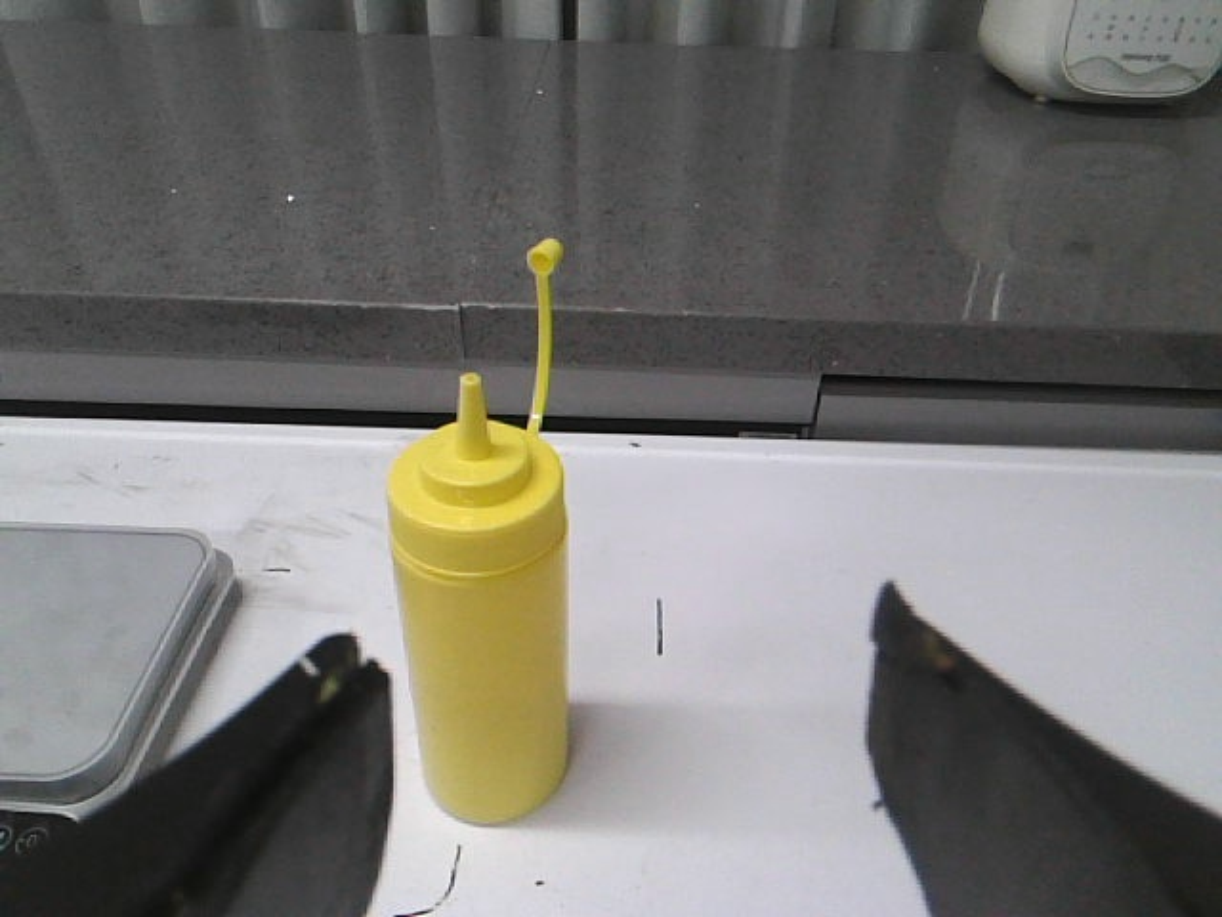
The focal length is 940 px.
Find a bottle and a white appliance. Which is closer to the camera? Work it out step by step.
Bottle: pixel (478, 488), depth ≈ 30.1 cm
White appliance: pixel (1066, 48), depth ≈ 82.4 cm
Compare the depths: 30.1 < 82.4
Closer: bottle
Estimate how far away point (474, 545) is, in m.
0.30
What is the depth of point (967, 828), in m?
0.09
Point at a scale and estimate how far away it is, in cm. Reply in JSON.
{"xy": [111, 612], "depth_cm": 43.3}
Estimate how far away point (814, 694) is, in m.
0.45
